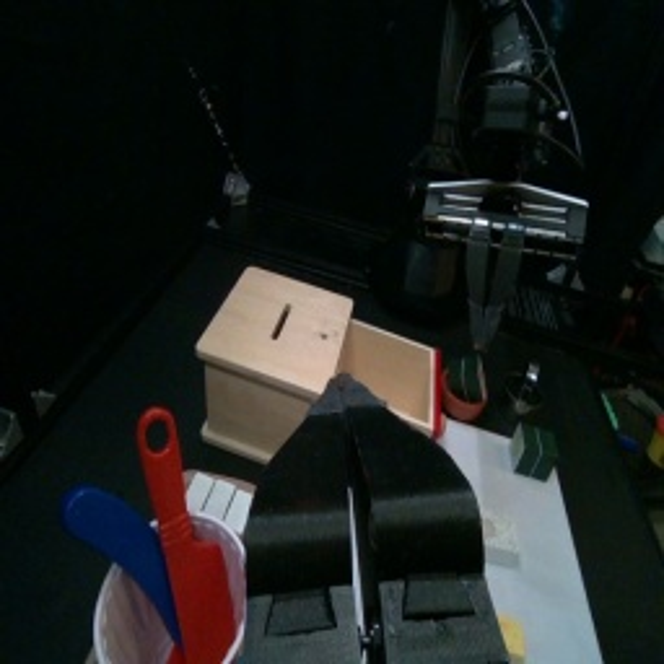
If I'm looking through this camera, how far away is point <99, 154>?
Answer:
~49.8 centimeters
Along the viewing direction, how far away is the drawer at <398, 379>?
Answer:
~56.8 centimeters
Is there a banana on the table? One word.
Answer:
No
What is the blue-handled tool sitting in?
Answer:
It's in a white container, next to a red tool.
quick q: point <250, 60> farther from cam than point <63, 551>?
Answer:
yes
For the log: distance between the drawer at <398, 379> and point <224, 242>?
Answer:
~37.6 centimeters
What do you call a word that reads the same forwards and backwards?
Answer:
It's called a palindrome.
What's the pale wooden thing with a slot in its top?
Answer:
It's a wooden box with a pull-out drawer.
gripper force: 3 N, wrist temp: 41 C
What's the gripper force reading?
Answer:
The gripper force is 3 N.
